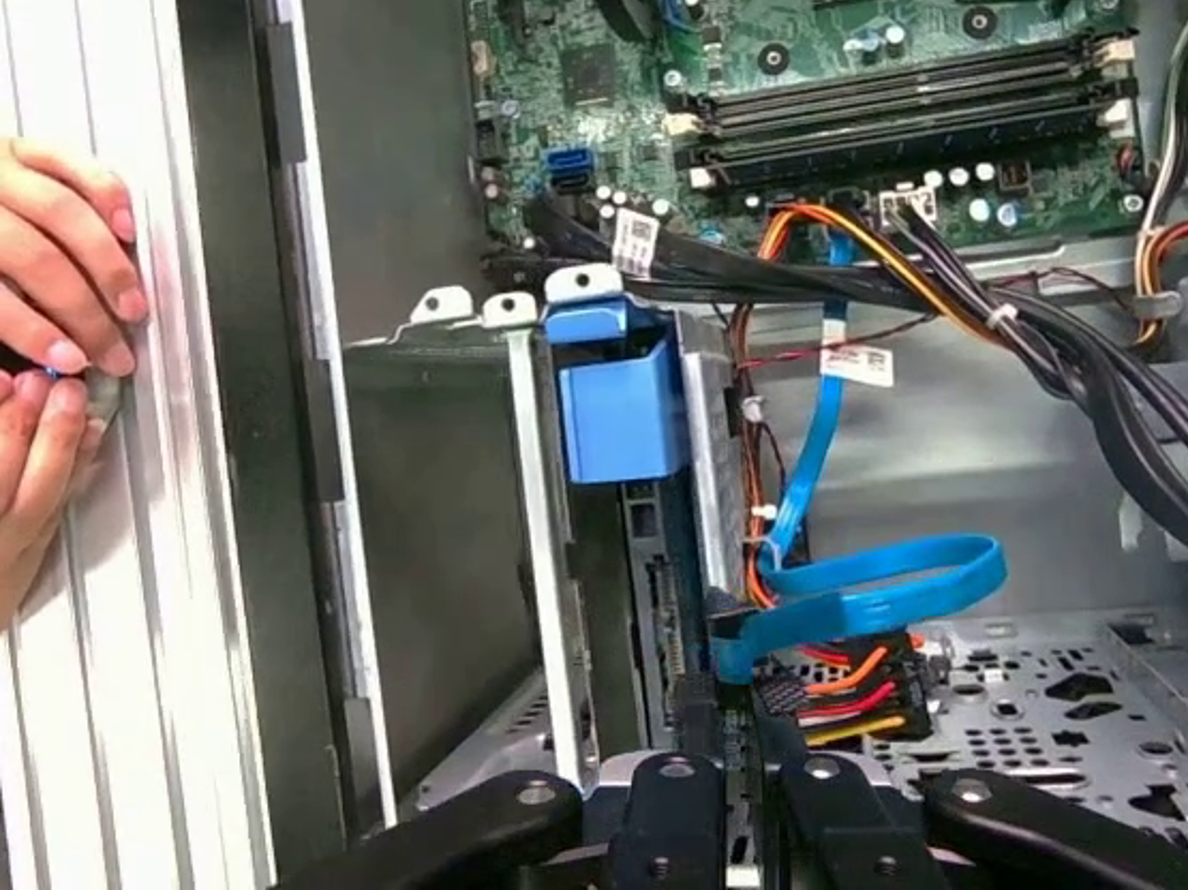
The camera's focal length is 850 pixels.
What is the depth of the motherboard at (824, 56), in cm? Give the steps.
Real size ~ 24.2 cm
Endpoints: (471, 56), (1131, 56)
Apparent size = 1131 - 471 = 660 px
Distance = focal length * real size / apparent size = 850 * 24.2 / 660 = 31.2 cm
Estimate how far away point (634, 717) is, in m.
0.194
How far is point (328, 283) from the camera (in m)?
0.190
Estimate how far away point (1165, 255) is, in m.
0.279
